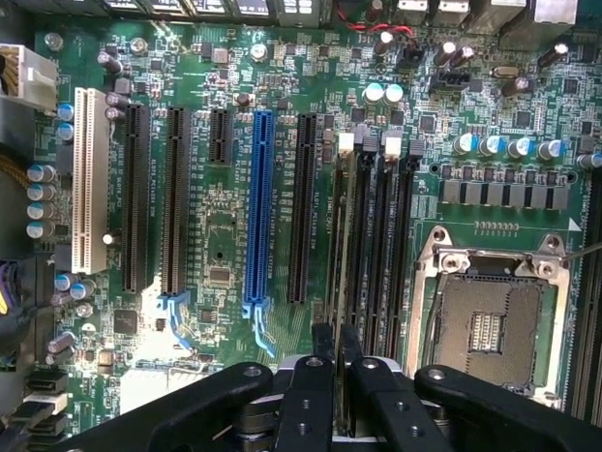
[request] Need depth of point (418, 82) from the camera. Use centimeters. Answer in a sentence.
[reply] I'd estimate 18.1cm.
[request] How far into the scene is point (275, 119), counting from the camera, in centimeters? Tell me briefly.
[reply] Roughly 18.3cm.
[request] How far away from the viewer does point (468, 426) sit, in centimeters? Answer in a sentence.
[reply] Point (468, 426) sits about 9.4cm away.
